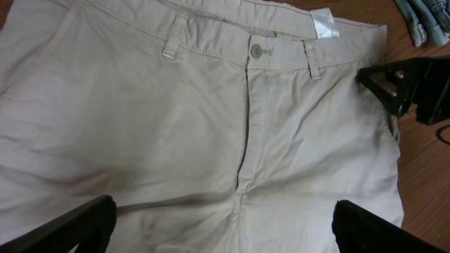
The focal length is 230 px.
Input: How far does the arm still need to advance before the fingertips are even with the waistband? Give it in centimeters. No need to be exact.
Output: around 24 cm
Input: Say the move that gets the fingers lined up with the waistband. Give it in centimeters. No need to be exact.
Output: right 1 cm, up 6 cm
Input: Find the distance between the shorts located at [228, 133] and the camera. Give it in centimeters. No need to be exact.
Output: around 28 cm
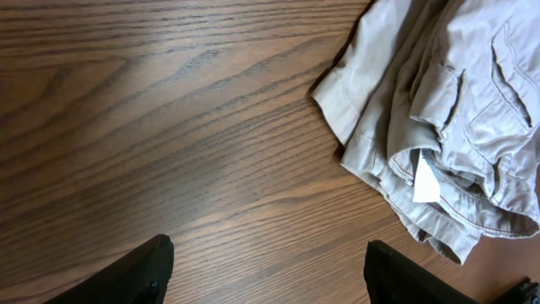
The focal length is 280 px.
Input: How far does the arm still need to advance before the fingertips are even with the white label? Give it in centimeters. No need to be exact.
Output: around 15 cm
